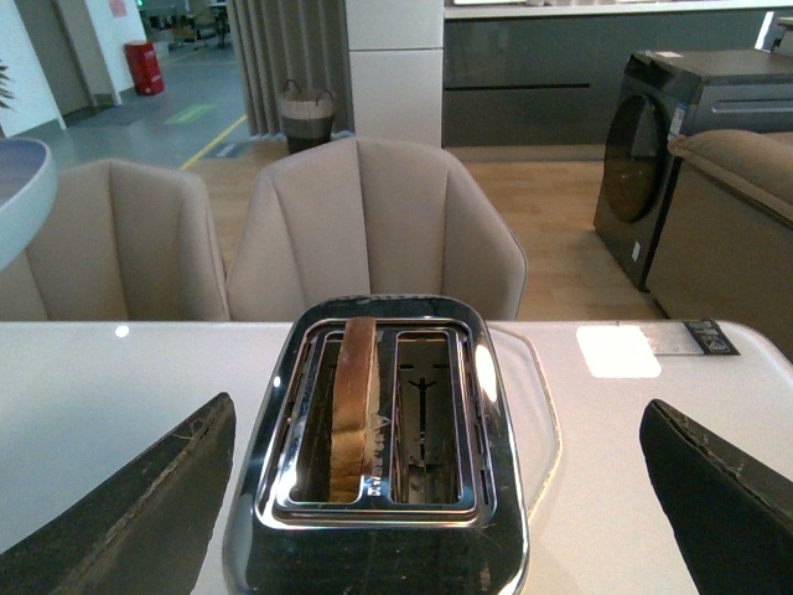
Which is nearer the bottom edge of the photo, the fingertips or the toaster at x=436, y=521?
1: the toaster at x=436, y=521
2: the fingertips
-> 1
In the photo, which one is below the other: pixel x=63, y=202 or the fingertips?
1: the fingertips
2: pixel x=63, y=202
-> 1
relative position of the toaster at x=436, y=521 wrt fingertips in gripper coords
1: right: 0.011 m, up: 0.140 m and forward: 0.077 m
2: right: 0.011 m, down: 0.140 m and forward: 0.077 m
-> 2
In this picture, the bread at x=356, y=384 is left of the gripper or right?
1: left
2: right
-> 1
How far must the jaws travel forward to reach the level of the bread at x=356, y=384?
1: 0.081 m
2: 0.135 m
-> 2
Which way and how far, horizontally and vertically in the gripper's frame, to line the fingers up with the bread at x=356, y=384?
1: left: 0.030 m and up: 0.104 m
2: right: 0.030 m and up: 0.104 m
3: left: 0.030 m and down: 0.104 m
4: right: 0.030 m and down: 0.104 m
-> 3
